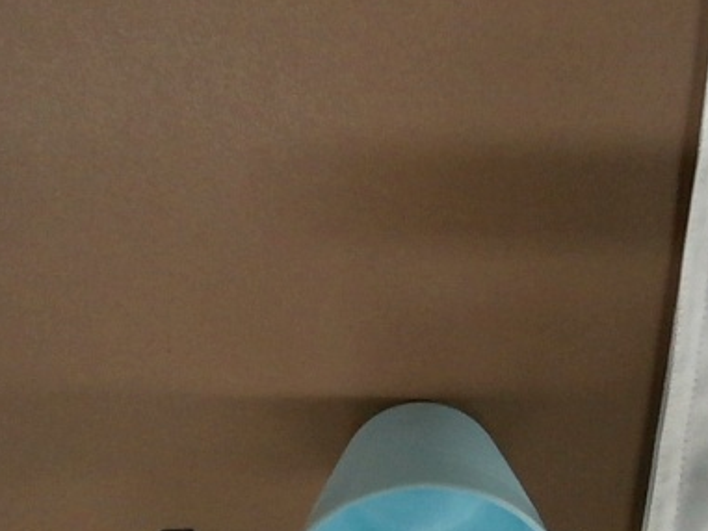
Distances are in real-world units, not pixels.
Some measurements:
Checking: how far is pixel (378, 292) from pixel (249, 518)?

3.9 in or so.

How far does the camera sit from pixel (361, 416)?

Roughly 10.1 in from the viewpoint.

How far off is pixel (682, 130) from whoever took this picture?

I'd estimate 9.2 in.

